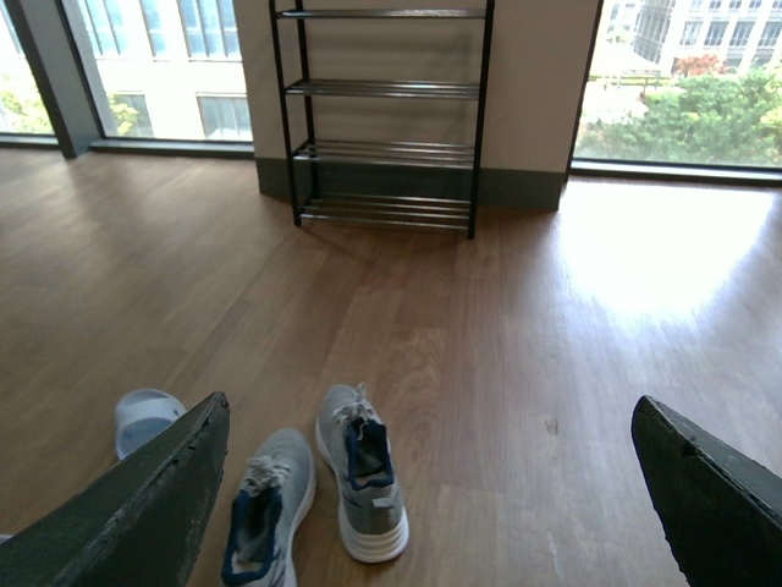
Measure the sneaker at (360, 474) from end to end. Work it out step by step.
Real span ~ 23.3 cm
Endpoints: (339, 386), (382, 560)
Span in the image = sqrt((382 - 339)**2 + (560 - 386)**2) = 179 px
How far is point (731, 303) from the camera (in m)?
1.061
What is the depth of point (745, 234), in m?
1.365
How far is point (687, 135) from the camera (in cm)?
167.9
